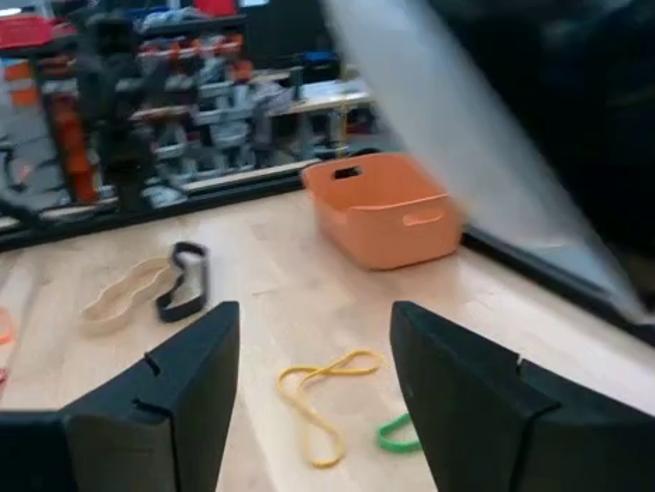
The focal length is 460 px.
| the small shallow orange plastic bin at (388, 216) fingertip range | 35.9 centimeters |
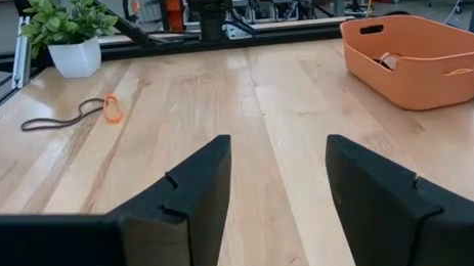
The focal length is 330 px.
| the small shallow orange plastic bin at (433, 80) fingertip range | 36.9 centimeters |
